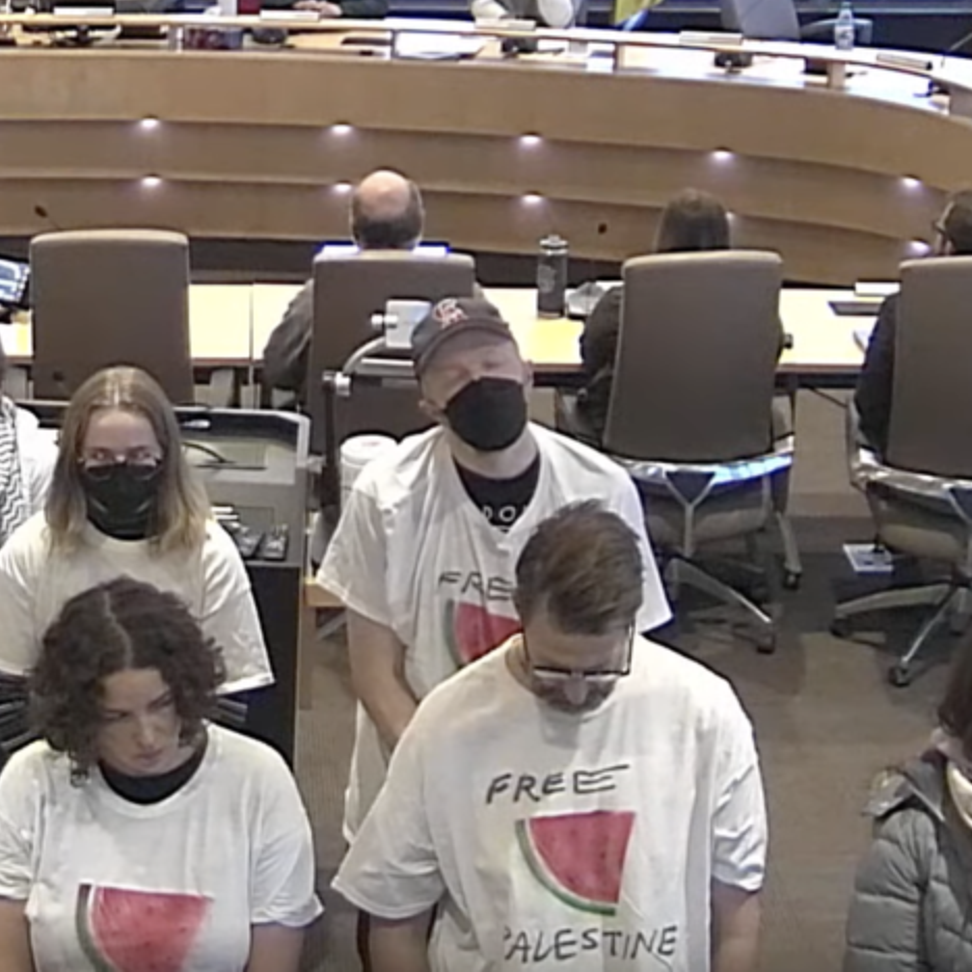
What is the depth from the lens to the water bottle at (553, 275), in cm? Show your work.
Edge pixels: (552, 234), (551, 318)
True size across the line of sight ~ 21.0 cm
Size in the image = sqrt((552 - 551)**2 + (318 - 234)**2) = 84 px
Focal length ~ 2610 px
Depth = focal length * true size / size in the image = 2610 * 21.0 / 84 = 652.5 cm
